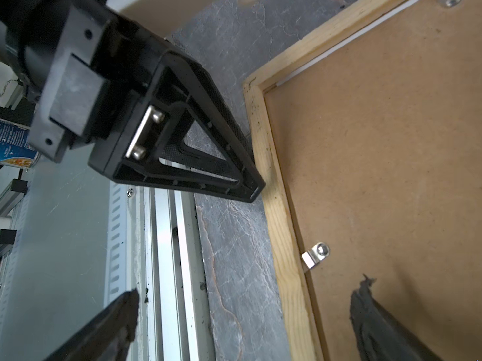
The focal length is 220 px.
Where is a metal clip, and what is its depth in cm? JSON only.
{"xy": [313, 256], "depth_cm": 13.3}
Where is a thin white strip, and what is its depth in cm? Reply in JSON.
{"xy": [389, 14], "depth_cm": 14.4}
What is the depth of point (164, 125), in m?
0.12
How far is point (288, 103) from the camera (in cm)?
17.0
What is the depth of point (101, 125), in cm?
10.3
